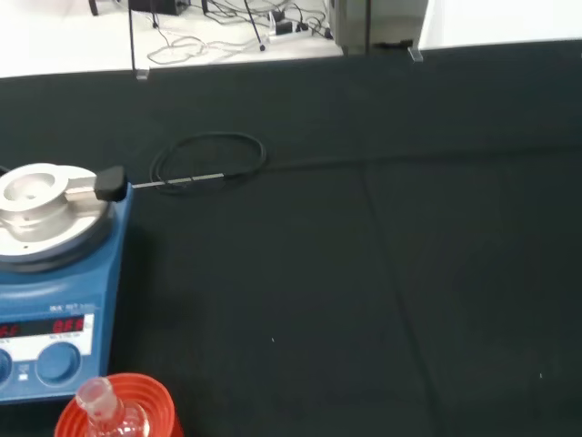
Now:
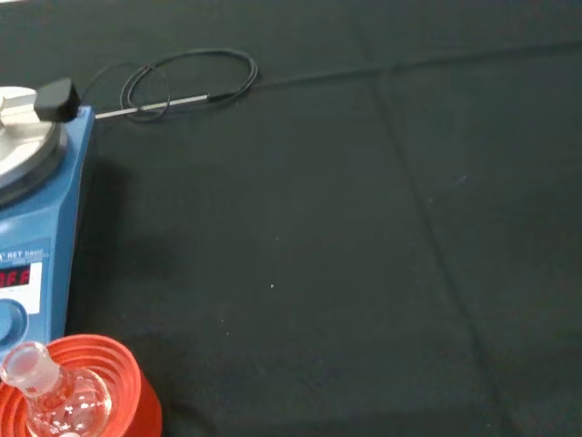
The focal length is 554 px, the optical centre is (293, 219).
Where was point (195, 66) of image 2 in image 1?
[213, 147]
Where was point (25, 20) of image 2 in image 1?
[66, 95]
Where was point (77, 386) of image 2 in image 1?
[125, 413]
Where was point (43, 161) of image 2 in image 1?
[96, 231]
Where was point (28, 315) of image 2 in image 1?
[82, 356]
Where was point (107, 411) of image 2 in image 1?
[146, 435]
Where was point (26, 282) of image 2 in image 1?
[81, 329]
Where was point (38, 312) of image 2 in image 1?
[90, 354]
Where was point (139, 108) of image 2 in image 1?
[166, 182]
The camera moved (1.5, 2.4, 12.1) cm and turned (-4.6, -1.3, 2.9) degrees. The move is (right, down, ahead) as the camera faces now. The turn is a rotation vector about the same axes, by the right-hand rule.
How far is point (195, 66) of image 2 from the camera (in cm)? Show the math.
Match in image 1: (213, 147)
Lens distortion: small
Without the rotation = (213, 147) rotated by (4.6, 1.3, -2.9) degrees = (220, 105)
Shift in y = 105 - 66 = 39 px
Pixels from centre = 105 - 219 = -114 px
Depth = (focal length × move down - pixels from centre × move ahead) / shift = (554 × 2.4 - (-114) × 12.1) / 39 = (1329.6 - (-1379.4)) / 39 = 2709 / 39 = 69.5 cm
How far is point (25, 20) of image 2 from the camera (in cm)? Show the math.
Match in image 1: (66, 95)
Lens distortion: small
Without the rotation = (66, 95) rotated by (4.6, 1.3, -2.9) degrees = (69, 60)
Shift in x = 69 - 25 = 44 px
Pixels from centre = 69 - 293 = -224 px
Depth = (focal length × move right - pixels from centre × move ahead) / shift = (554 × 1.5 - (-224) × 12.1) / 44 = (831 - (-2710.4)) / 44 = 3541.4 / 44 = 80.5 cm
